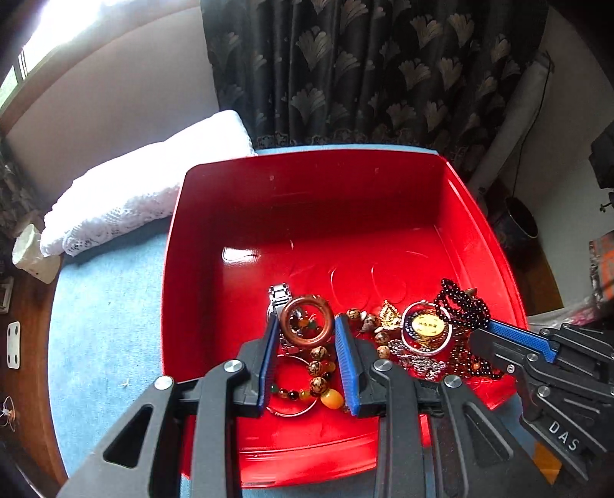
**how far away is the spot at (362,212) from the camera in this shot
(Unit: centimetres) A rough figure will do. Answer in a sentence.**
The camera sees the spot at (362,212) at a depth of 24 cm.

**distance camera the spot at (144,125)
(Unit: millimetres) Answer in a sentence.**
Relative to the camera, the spot at (144,125) sits at a depth of 663 mm.

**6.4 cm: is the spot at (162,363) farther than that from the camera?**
Yes

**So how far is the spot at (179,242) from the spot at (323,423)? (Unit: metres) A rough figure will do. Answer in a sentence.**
The segment joining the spot at (179,242) and the spot at (323,423) has a length of 0.17 m.

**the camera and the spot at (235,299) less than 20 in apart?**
Yes

